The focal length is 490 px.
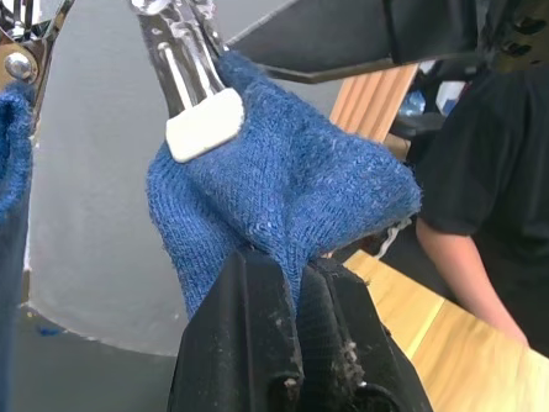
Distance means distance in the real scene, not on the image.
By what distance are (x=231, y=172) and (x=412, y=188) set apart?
0.040 metres

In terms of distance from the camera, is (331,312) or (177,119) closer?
(331,312)

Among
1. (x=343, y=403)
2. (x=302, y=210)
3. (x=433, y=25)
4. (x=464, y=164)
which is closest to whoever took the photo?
(x=343, y=403)

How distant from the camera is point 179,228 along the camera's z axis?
10.4 cm

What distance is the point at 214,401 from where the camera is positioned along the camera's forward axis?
5.7 centimetres

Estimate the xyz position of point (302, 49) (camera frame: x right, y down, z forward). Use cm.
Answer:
(0.8, -4.5, 14.5)

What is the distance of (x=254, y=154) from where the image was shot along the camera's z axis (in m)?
0.104

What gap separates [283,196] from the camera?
0.327 ft

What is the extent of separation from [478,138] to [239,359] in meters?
0.882

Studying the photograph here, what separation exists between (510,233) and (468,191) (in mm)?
114

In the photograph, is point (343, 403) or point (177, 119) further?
point (177, 119)

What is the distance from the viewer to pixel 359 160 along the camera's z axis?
10.6cm

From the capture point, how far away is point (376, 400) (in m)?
0.063

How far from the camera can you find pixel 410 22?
14.1cm

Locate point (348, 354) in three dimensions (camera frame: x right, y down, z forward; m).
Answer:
(0.010, 0.021, 0.067)

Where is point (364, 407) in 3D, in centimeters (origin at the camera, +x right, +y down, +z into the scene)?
(1.2, 2.7, 6.4)

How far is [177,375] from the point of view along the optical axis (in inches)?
2.68

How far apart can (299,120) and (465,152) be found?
819 mm

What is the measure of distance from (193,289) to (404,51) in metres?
0.092

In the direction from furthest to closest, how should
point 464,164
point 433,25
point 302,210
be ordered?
point 464,164
point 433,25
point 302,210

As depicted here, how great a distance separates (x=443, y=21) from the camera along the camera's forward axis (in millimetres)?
139

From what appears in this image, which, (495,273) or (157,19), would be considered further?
(495,273)

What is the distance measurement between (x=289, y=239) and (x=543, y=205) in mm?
904
